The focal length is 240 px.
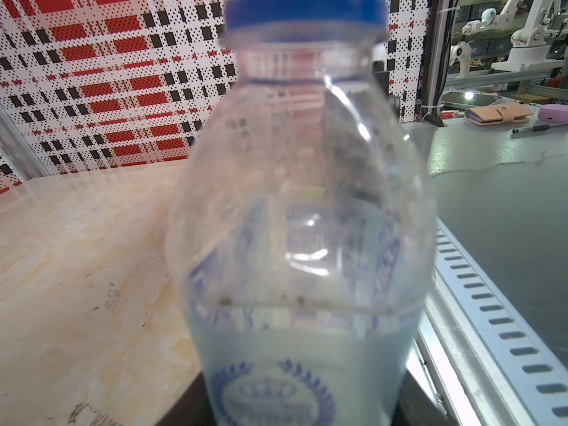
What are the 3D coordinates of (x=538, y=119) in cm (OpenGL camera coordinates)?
(56.9, 19.6, -48.6)

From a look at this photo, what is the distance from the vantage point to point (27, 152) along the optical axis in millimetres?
658

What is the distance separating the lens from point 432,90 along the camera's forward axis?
0.544m

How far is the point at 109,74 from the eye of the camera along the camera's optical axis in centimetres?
56.3

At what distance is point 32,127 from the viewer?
63.6cm

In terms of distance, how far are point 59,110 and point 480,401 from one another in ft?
2.871

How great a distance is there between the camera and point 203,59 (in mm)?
537

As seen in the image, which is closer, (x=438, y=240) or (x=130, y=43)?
(x=438, y=240)

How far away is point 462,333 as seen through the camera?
17.0 cm

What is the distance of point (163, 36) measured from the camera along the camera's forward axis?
0.518 metres

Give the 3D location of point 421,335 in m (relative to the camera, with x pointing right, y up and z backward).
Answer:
(0.107, -0.088, -0.177)

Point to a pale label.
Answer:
(301, 354)

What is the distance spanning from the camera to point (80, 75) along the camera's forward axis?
0.569m

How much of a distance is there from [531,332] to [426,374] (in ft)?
0.281

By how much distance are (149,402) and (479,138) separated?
24.59 inches

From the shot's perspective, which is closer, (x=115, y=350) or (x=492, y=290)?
(x=492, y=290)

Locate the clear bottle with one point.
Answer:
(301, 165)

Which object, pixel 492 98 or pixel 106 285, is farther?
pixel 492 98

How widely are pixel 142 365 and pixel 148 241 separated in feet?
0.583
